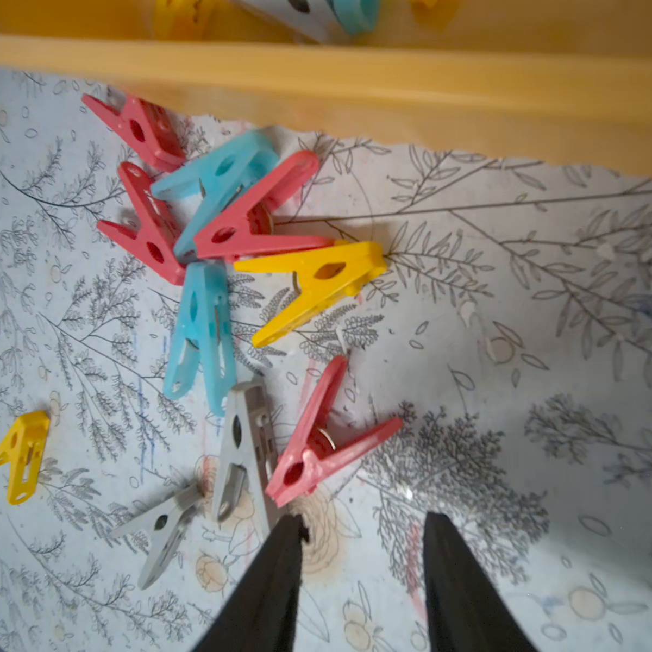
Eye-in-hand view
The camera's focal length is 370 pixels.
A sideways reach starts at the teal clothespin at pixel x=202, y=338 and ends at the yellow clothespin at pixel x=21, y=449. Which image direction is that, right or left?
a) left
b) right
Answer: a)
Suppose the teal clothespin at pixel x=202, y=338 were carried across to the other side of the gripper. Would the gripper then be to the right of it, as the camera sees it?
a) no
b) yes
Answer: a)
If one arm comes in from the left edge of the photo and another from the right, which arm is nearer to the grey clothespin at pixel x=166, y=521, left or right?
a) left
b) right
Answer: a)
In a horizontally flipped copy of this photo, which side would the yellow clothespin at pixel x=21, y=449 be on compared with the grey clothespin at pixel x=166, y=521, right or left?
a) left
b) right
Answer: b)
